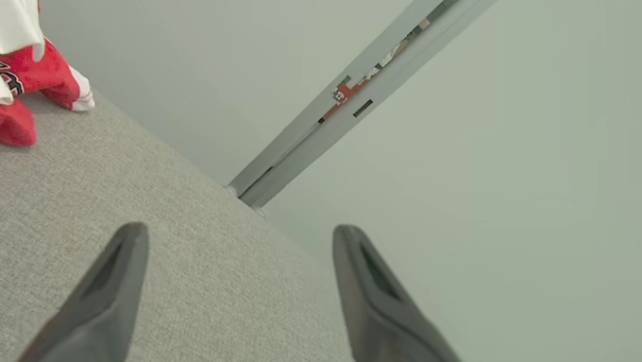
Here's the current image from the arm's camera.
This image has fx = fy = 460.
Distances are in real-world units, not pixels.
Give an estimate of the distance between point column 640, row 91 and point column 511, row 332. Round it.
54 cm
Say how far point column 133, row 270 is from point column 45, row 95. Round it.
30 cm
Between point column 133, row 270 and point column 140, row 117, which is further from where the shot was taken?
point column 140, row 117
what depth is point column 511, row 332 at
Round it.
106 cm
From where this photo was taken, how far away is point column 45, row 95? Round it.
32 cm
